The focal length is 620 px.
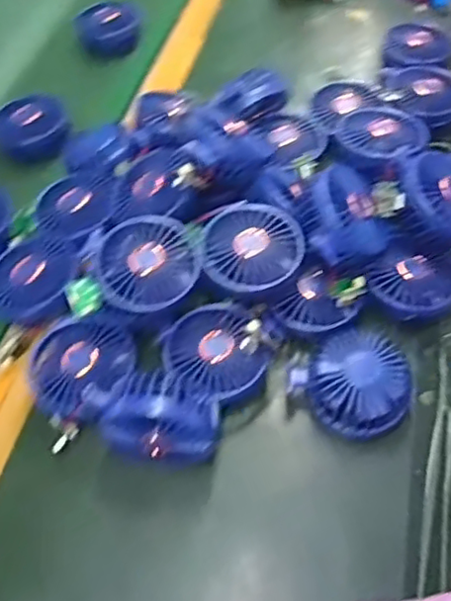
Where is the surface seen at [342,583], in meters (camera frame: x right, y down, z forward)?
(0.093, 0.221, 0.504)

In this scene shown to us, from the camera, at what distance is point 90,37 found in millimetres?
798

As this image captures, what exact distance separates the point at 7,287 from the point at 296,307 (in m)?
0.265

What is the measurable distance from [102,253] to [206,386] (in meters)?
0.144

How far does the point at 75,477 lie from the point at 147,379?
0.109 m

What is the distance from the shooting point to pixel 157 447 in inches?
19.21

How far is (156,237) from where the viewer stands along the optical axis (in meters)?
0.542

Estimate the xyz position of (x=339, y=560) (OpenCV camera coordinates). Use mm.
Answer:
(92, 206, 512)

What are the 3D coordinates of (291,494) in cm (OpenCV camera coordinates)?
(5.6, 16.1, 53.3)

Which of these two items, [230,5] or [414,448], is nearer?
[414,448]

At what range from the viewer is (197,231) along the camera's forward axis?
0.548 meters

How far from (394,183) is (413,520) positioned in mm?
285

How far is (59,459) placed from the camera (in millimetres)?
520

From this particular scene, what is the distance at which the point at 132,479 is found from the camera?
519mm

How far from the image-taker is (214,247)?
54.0 centimetres

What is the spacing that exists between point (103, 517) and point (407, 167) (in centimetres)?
39.2

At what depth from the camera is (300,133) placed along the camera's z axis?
2.193 feet

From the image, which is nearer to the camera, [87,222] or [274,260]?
[274,260]

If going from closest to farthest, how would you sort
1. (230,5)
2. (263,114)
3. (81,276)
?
(81,276) → (263,114) → (230,5)

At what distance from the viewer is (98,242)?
0.544m

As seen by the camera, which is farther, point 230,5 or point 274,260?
point 230,5

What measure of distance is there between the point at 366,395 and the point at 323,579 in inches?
5.81

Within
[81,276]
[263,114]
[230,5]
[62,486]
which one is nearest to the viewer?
[62,486]
